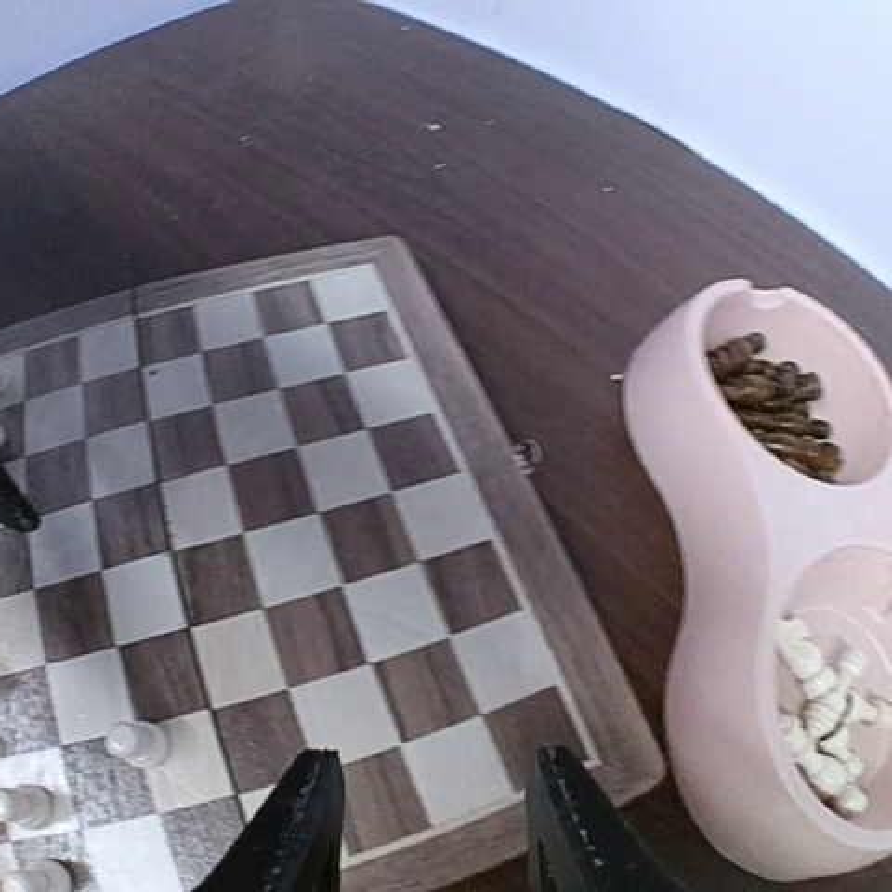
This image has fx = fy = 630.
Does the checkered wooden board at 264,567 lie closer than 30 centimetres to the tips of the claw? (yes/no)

Yes.

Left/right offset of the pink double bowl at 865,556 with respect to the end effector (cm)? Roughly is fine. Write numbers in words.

Nineteen centimetres to the right.

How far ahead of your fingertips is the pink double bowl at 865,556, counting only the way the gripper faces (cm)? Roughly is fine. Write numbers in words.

Thirteen centimetres.

